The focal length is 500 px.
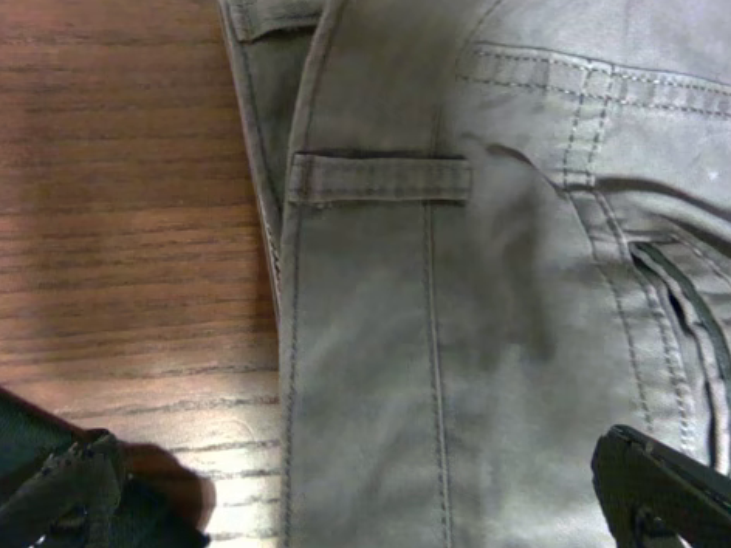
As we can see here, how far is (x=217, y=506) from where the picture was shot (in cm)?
14.5

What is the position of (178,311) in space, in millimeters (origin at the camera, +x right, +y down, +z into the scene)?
(-52, 11, 138)

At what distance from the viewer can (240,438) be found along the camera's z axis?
5.68 inches

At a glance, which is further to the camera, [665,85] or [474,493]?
[665,85]

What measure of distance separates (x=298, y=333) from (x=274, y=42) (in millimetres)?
76

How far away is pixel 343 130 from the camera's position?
11.8cm

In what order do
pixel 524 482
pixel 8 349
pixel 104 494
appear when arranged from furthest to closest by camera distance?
pixel 8 349
pixel 524 482
pixel 104 494

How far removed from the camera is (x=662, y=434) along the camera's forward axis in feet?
0.357

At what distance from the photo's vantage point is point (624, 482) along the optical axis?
0.283 ft

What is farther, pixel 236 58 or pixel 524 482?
pixel 236 58

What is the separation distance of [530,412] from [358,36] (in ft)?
0.311

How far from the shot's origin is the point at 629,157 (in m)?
0.139

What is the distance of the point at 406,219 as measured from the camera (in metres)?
0.124

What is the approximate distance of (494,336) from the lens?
11.8 centimetres

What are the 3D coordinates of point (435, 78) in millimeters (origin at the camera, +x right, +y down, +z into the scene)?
(17, -49, 125)

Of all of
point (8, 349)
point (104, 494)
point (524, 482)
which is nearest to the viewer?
point (104, 494)

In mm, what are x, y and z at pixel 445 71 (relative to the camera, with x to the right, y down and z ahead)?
(20, -50, 125)

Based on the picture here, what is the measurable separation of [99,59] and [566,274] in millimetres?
130

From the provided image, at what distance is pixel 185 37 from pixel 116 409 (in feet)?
0.336

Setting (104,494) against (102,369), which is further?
(102,369)

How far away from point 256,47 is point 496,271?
85 mm

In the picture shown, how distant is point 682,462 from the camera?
2.99 inches
